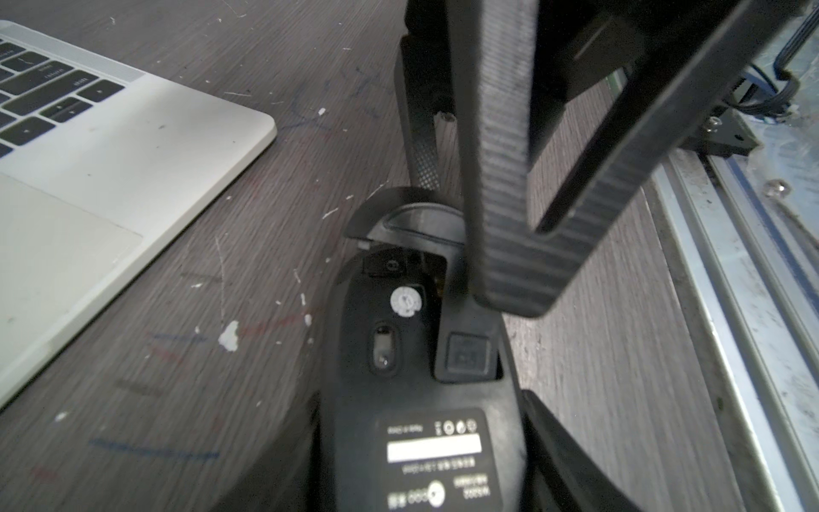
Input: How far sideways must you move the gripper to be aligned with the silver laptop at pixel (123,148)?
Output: About 5.7 in to the left, I think.
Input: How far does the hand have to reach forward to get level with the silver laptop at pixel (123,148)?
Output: About 3.3 in along the axis.
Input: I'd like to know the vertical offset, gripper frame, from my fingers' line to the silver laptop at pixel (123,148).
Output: Target offset 2.5 in up.
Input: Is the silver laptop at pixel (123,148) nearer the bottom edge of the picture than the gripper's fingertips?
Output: No.
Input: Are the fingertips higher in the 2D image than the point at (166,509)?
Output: Yes.
